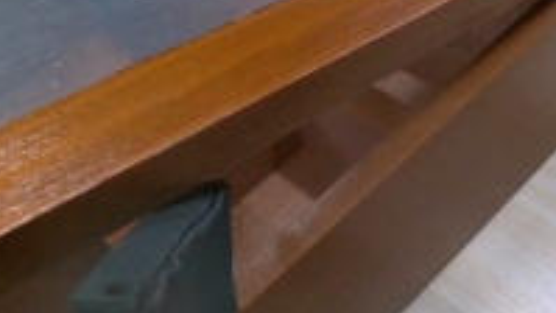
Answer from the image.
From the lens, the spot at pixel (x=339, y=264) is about 11.0 centimetres away.
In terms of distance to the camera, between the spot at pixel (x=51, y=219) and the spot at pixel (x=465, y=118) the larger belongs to the spot at pixel (x=465, y=118).
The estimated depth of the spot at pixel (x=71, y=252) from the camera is 7.8 centimetres.
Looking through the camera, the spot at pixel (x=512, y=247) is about 15.7 centimetres away.
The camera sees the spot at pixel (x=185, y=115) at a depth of 8.6 centimetres.
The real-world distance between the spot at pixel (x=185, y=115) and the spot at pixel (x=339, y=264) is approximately 4.2 centimetres.
